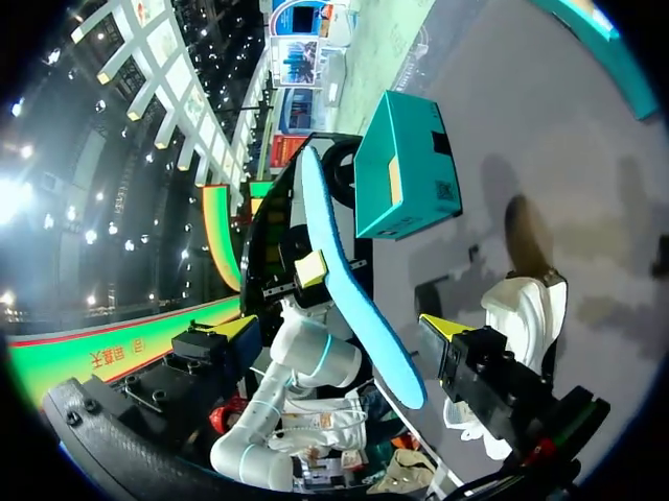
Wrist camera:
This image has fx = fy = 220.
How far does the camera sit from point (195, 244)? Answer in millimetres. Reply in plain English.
The camera is separated from point (195, 244) by 5789 mm.

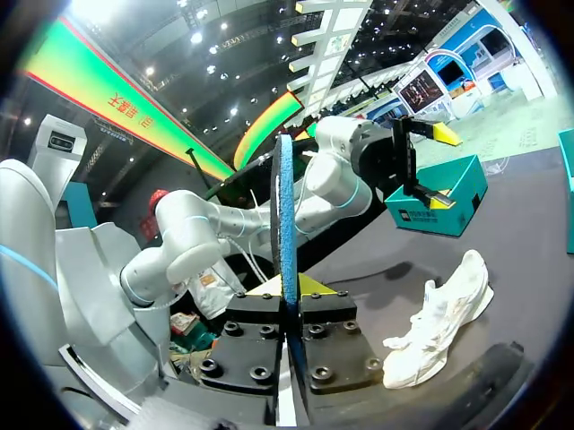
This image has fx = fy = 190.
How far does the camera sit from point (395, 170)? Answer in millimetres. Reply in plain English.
The camera is separated from point (395, 170) by 274 mm.

